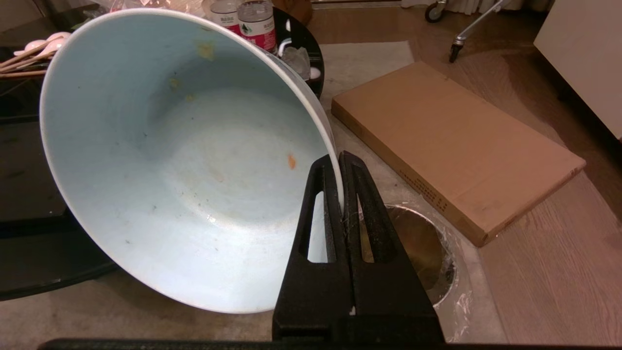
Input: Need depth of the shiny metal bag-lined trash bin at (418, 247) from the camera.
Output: Approximately 59.2cm
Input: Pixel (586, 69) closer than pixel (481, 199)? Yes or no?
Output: No
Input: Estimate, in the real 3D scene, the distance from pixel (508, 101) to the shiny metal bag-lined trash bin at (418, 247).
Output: Approximately 95.5cm
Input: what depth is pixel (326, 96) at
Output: Approximately 124.0cm
